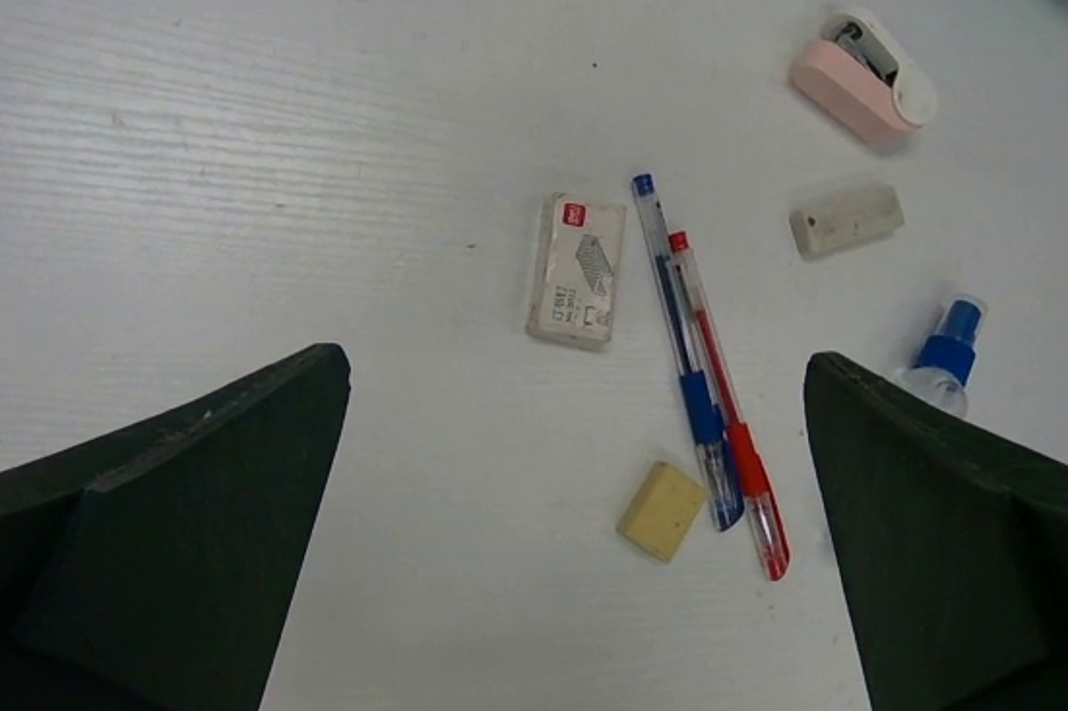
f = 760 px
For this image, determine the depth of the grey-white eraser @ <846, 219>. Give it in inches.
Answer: 13.4 inches
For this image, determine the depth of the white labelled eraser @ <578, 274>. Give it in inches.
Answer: 11.4 inches
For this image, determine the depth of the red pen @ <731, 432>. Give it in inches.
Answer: 12.3 inches
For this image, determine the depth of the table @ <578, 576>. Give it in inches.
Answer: 11.3 inches
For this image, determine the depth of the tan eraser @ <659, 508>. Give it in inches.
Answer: 11.5 inches
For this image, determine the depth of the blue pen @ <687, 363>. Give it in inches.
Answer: 12.3 inches
